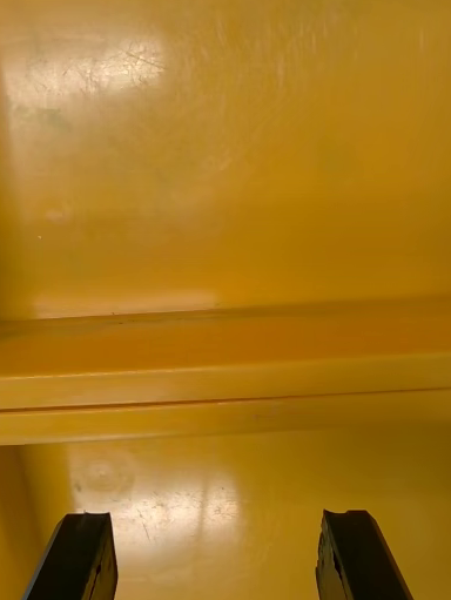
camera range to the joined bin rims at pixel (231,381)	18.4 centimetres
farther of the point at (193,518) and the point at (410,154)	The point at (193,518)
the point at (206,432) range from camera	19.0 centimetres
